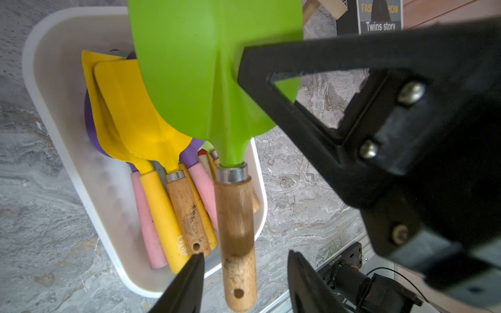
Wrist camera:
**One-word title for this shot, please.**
Shovels

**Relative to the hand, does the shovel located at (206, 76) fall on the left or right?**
left

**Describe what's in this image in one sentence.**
A black robot gripper is over a green shovel with a wooden handle, with a white bin of yellow, purple and pink tools beneath it on a grey marbled surface.

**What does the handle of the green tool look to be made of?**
It looks like wood, with a metal collar at the top.

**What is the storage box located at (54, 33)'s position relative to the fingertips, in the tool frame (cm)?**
left by 13.2 cm, up by 10.7 cm, forward by 8.2 cm

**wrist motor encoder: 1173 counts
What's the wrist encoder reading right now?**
The wrist motor encoder reads 1173 counts.

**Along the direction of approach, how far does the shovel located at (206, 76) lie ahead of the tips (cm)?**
roughly 2.1 cm

